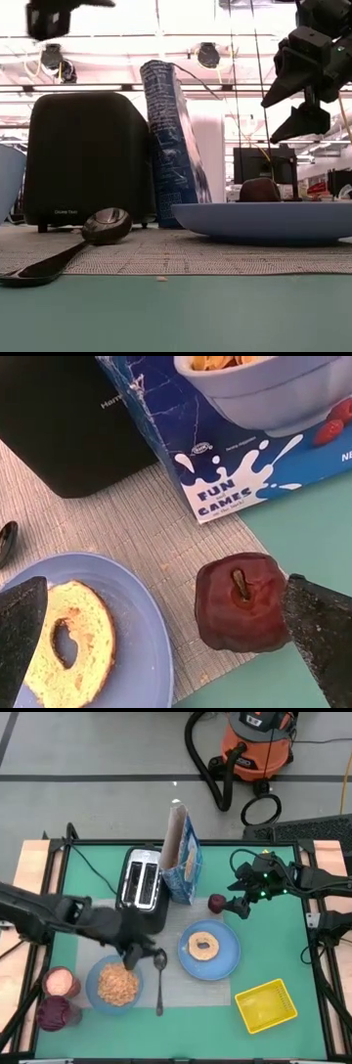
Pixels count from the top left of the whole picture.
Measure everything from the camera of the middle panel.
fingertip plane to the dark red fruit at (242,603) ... 52 millimeters.
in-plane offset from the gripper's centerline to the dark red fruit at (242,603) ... Right 51 millimeters; down 41 millimeters.
